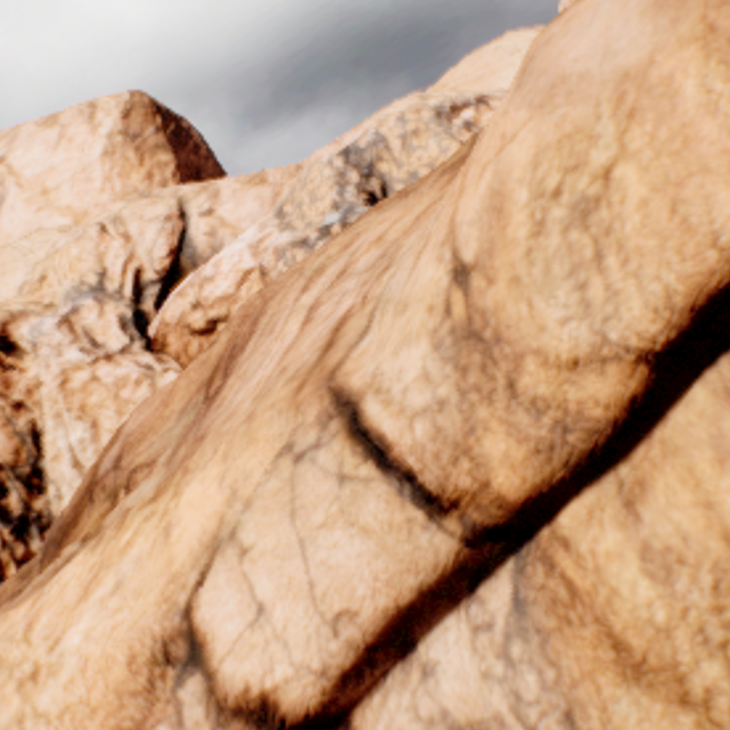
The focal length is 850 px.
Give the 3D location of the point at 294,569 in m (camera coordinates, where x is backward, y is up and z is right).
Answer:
(-6.99, -1.67, -0.62)

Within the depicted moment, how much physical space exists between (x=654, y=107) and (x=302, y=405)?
3.69m

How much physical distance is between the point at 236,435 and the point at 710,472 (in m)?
3.94

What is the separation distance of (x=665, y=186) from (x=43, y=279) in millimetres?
42697

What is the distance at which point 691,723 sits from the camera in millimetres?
6142

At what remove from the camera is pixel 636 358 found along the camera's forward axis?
619cm

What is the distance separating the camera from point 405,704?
7.04 metres

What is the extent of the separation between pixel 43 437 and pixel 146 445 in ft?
92.1

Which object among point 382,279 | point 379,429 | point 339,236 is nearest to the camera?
point 379,429

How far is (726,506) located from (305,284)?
5.61m

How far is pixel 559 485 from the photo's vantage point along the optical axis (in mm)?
6600

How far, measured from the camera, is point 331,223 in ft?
132

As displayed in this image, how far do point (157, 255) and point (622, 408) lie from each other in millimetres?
39979

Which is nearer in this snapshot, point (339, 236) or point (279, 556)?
point (279, 556)

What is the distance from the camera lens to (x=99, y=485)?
11361 mm

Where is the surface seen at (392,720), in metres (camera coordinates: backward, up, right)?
(-7.02, -2.84, 0.17)

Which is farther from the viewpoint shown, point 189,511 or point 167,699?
point 189,511

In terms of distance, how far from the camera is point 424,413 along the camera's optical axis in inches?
267

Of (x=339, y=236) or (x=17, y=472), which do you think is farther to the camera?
(x=17, y=472)

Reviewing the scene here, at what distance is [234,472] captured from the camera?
7.61 meters

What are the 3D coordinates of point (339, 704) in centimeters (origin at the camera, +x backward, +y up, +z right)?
(-708, -276, -25)

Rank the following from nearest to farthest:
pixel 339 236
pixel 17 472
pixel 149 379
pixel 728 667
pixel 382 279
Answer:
pixel 728 667 < pixel 382 279 < pixel 339 236 < pixel 17 472 < pixel 149 379

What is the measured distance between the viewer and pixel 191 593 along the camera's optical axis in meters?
7.14
